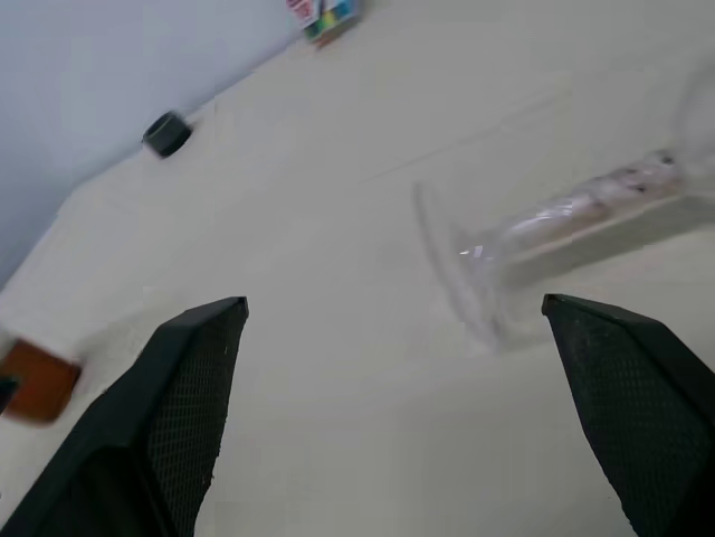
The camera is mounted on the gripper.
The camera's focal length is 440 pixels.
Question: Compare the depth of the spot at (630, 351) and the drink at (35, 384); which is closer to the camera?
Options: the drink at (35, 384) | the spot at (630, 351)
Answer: the spot at (630, 351)

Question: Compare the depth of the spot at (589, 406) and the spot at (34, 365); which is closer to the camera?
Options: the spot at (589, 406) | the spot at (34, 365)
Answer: the spot at (589, 406)

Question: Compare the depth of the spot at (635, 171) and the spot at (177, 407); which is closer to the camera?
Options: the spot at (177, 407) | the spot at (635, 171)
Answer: the spot at (177, 407)

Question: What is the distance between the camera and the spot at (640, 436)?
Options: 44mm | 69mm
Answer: 69mm

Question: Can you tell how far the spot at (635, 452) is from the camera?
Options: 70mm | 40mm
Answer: 70mm

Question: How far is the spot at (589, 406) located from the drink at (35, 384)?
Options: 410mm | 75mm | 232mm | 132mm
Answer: 410mm

